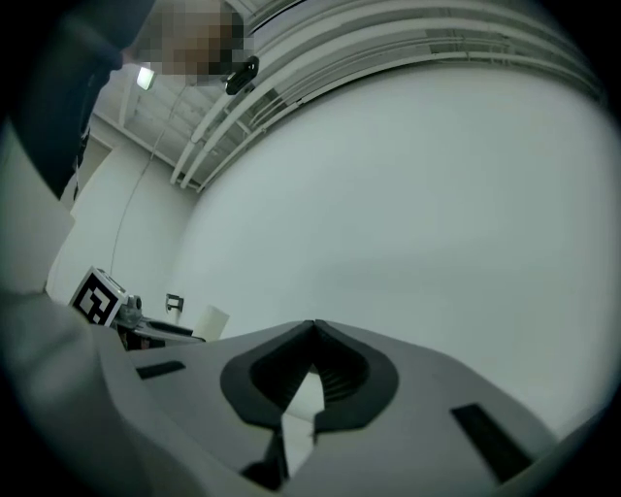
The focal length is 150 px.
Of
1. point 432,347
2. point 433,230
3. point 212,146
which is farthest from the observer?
point 212,146

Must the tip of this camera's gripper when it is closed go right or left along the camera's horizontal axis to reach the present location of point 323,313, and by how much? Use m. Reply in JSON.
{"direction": "right", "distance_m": 0.030}

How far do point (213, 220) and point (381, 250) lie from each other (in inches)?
41.15

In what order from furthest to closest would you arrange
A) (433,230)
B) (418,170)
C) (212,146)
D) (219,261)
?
(212,146) → (219,261) → (418,170) → (433,230)

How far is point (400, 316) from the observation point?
0.21 metres

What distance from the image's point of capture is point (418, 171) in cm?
27.1

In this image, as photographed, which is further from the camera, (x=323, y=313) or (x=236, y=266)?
(x=236, y=266)

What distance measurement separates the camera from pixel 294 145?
0.65 metres

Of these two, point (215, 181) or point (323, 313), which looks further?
point (215, 181)

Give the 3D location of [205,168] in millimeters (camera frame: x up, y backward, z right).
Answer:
(1081, -1594, -1462)

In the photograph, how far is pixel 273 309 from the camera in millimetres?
350

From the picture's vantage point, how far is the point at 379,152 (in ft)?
1.14

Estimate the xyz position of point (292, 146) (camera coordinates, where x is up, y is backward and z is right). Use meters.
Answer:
(0.521, -0.661, -0.102)

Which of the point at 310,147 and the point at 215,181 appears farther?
the point at 215,181

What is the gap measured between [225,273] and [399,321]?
23.74 inches

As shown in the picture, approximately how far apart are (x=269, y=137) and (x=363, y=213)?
114.8 cm

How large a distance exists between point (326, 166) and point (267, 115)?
1163mm

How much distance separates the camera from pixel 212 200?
1.19 m

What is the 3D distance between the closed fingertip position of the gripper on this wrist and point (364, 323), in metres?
0.18

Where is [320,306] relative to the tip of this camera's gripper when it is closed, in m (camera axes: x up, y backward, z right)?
(-0.067, -0.182, 0.024)

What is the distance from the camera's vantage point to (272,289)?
375 mm

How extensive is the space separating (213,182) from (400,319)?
2169 mm

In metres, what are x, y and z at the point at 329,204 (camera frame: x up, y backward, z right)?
(0.113, -0.374, 0.045)

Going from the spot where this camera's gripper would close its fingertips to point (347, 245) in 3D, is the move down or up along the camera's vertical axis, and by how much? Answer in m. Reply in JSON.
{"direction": "up", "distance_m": 0.058}

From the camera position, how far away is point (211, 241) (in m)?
0.78

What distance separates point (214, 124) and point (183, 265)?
4.769ft

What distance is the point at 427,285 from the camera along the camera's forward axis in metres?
0.20
